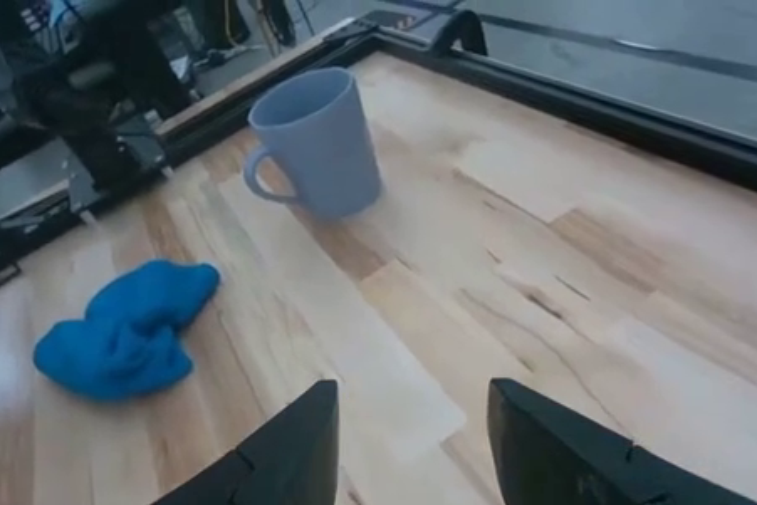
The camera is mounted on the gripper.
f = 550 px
the grey-blue mug at (309,119) width - 9.9 cm
